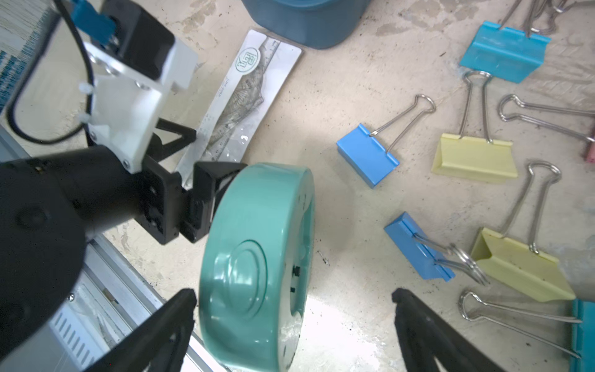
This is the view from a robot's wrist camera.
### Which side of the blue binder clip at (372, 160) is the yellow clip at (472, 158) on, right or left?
right

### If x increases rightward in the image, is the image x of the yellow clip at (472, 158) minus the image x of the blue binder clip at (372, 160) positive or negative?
positive

